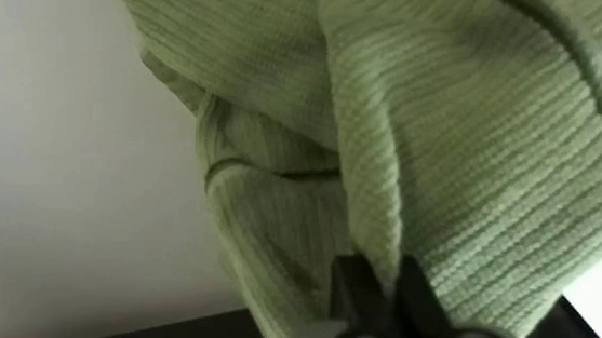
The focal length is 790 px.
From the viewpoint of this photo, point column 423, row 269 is 16.2 cm away.
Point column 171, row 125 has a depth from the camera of 40.3 cm.
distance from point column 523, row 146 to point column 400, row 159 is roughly 2.5 cm
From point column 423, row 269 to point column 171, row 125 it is 26.1 cm.
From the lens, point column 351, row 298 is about 14.6 cm away.
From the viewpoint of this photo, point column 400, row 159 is 17.0 cm away.
